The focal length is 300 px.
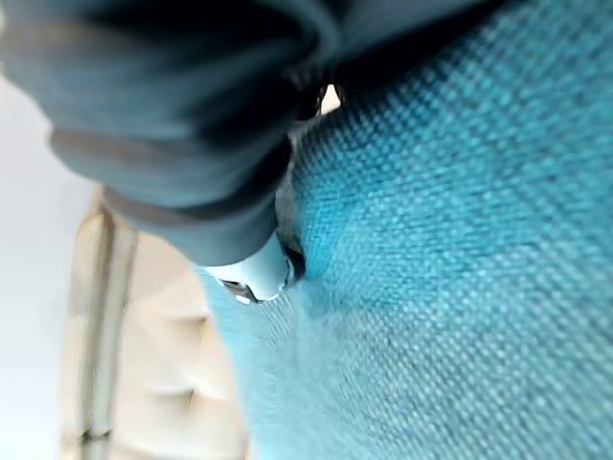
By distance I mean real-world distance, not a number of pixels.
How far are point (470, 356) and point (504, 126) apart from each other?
63 millimetres

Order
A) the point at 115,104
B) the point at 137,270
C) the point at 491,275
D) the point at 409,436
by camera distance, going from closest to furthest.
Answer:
the point at 115,104, the point at 491,275, the point at 409,436, the point at 137,270

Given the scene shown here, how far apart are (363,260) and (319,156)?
3.7 centimetres

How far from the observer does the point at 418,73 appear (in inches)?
2.74

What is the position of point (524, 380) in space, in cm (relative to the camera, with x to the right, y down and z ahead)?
(6.0, 3.5, 7.8)

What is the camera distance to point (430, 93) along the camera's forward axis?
0.228 ft

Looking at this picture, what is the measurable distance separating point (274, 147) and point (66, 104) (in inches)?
1.73

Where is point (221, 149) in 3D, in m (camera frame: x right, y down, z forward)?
(-0.015, -0.021, 0.065)

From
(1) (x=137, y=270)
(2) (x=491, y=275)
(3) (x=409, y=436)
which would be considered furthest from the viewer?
(1) (x=137, y=270)

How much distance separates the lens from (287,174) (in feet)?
0.306

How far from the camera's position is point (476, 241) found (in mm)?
83

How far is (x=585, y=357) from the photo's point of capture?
0.068m

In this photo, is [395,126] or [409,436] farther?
[409,436]

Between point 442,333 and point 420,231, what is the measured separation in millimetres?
34

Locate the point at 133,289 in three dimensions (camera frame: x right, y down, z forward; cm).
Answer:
(-37.5, 10.5, 71.2)

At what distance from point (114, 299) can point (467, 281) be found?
80.6 cm

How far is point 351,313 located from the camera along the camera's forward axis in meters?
0.115

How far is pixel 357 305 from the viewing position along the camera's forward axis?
0.112m

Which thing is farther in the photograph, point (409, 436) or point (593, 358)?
point (409, 436)

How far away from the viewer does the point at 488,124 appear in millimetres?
70

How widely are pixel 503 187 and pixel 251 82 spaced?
64 mm

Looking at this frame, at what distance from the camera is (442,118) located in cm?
7.1

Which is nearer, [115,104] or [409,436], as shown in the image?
[115,104]
